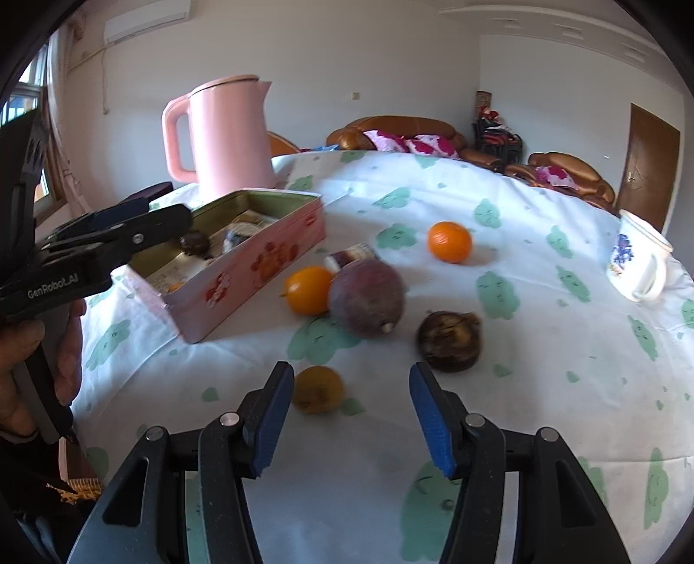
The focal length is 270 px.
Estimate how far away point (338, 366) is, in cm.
16.4
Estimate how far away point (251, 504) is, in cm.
9.5
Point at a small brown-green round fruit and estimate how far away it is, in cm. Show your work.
Pixel: (319, 388)
Edges: (318, 365), (318, 413)
Apparent size = 413 - 365 = 48 px
Physical size ≈ 2.6 cm
Distance from the camera = focal length × physical size / apparent size = 270 × 2.6 / 48 = 14.6 cm
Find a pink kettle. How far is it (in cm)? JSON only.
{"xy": [230, 142], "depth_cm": 32.8}
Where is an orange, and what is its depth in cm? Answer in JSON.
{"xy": [449, 239], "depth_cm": 23.8}
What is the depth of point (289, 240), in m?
0.25
